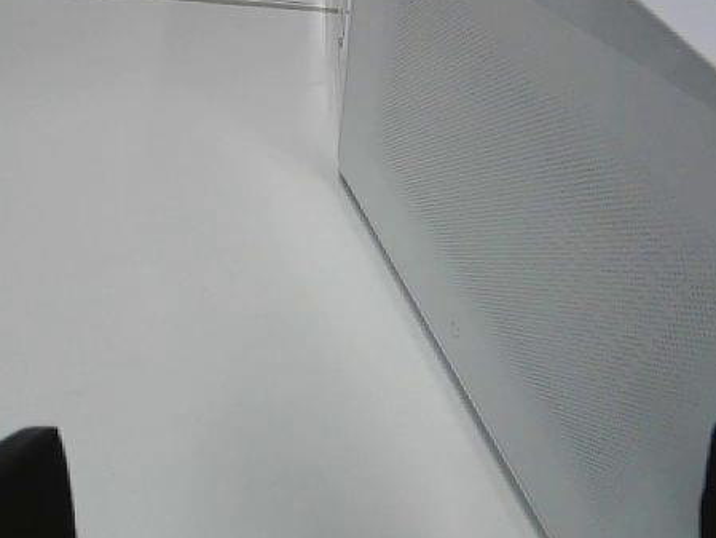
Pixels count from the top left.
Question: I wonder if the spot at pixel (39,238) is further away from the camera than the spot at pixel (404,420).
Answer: Yes.

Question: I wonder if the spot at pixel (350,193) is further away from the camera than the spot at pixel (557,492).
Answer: Yes.

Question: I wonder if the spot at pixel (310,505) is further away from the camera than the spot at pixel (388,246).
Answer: No.

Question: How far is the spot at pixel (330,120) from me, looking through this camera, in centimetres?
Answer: 60.8 cm.

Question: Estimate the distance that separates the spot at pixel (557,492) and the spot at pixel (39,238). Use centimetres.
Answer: 34.3 cm.

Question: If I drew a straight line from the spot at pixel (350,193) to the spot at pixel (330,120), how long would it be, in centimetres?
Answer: 8.6 cm.

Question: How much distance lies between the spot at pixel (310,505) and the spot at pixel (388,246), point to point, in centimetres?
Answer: 18.0 cm.

